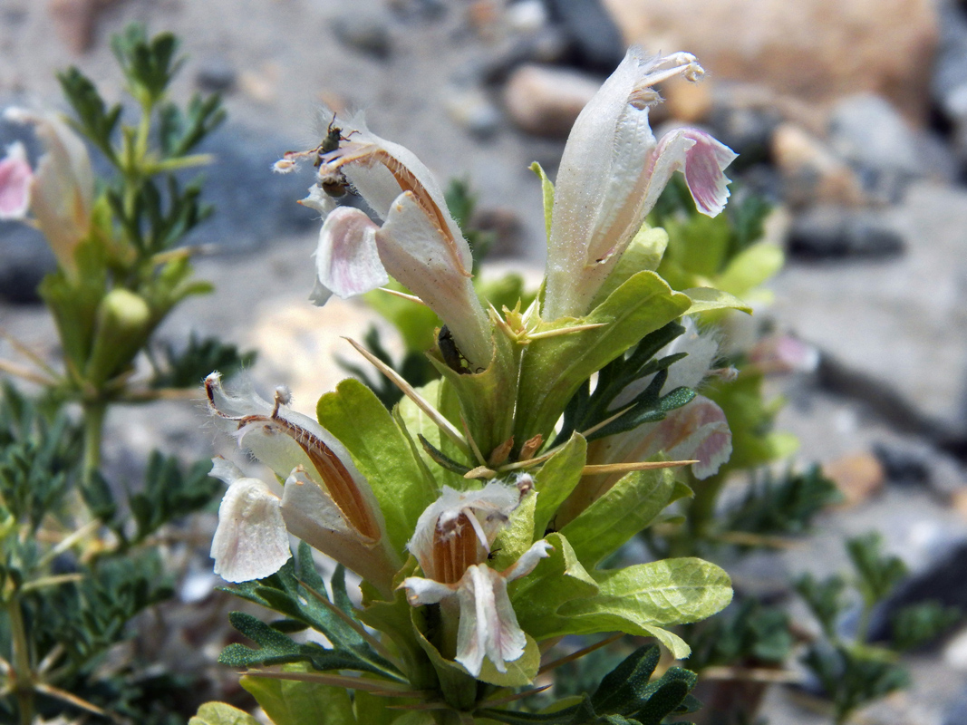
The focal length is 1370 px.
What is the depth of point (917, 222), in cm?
42.0
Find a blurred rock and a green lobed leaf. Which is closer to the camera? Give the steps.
Blurred rock: pixel (249, 191), depth ~ 35.0 cm
Green lobed leaf: pixel (651, 600), depth ~ 12.3 cm
Depths: 12.3 < 35.0
Closer to the camera: green lobed leaf
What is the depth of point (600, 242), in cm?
12.4
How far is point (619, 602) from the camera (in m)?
0.124
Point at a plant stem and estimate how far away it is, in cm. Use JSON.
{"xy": [92, 435], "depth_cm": 18.3}
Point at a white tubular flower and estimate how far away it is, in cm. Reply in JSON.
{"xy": [623, 178], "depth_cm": 12.3}
